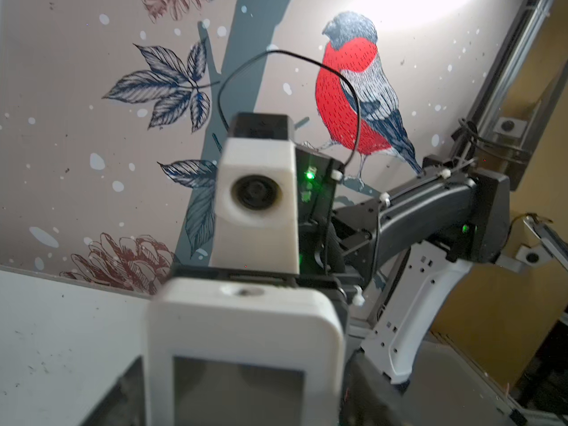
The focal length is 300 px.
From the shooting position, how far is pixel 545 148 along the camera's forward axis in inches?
31.71

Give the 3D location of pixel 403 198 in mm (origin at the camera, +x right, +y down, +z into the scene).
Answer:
(130, -16, 351)

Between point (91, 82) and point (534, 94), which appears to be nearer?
point (91, 82)

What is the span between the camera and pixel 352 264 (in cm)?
28.8

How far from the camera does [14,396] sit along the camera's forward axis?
36.9cm

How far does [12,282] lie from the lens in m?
0.517

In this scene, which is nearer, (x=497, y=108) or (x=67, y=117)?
(x=67, y=117)

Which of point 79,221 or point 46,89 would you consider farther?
point 79,221

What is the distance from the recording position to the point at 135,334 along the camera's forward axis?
537 mm

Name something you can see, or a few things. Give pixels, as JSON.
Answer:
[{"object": "raised remote", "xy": [242, 351]}]

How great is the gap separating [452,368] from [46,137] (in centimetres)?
109.2

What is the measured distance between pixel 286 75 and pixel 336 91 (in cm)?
11.4

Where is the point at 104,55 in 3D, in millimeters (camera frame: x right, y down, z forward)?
(-334, -275, 509)

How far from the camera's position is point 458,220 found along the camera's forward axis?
1.277ft

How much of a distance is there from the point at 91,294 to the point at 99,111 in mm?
345

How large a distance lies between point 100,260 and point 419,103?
79.9cm

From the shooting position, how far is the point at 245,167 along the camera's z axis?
0.378 ft

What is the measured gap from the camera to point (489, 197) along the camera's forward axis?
1.244 ft
